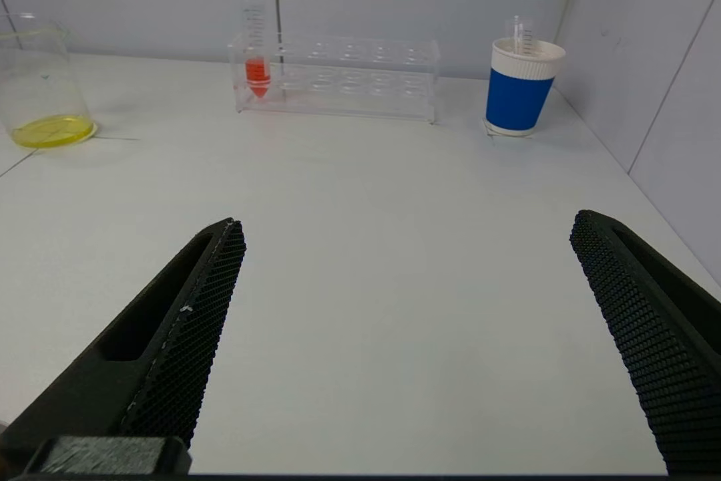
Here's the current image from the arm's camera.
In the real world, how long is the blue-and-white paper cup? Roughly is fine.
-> 3 in
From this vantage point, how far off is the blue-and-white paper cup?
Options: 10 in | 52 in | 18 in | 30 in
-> 18 in
